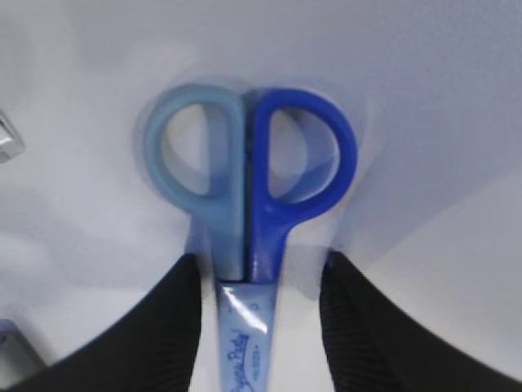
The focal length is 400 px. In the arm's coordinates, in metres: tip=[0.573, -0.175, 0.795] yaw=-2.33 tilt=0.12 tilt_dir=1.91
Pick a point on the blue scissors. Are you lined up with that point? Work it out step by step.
Blue scissors: at (249, 205)
Spot straight below the gripper: (258, 264)
Offset right in the picture ~ -0.002 m
Offset up in the picture ~ 0.024 m
Picture right, in the arm's axes = (cos(yaw), sin(yaw)) = (cos(-2.33), sin(-2.33)) = (-0.688, -0.725)
Picture up, in the arm's axes = (-sin(yaw), cos(yaw)) = (0.725, -0.688)
Move = offset right * picture right + offset up * picture up = -0.002 * (-0.688, -0.725) + 0.024 * (0.725, -0.688) = (0.019, -0.015) m
Target = tip + move = (0.573, -0.175) + (0.019, -0.015) = (0.592, -0.190) m
Distance to move = sqrt(0.019**2 + (-0.015)**2) = 0.024 m
Lined up (within 0.02 m)? 0.024 >= 0.02, so no
